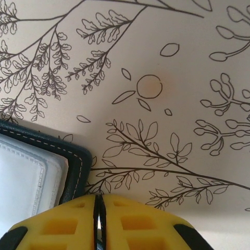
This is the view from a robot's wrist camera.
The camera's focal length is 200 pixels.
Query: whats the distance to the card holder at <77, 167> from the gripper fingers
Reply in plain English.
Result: Distance from the fingertips to the card holder at <77, 167>: 2.4 cm.
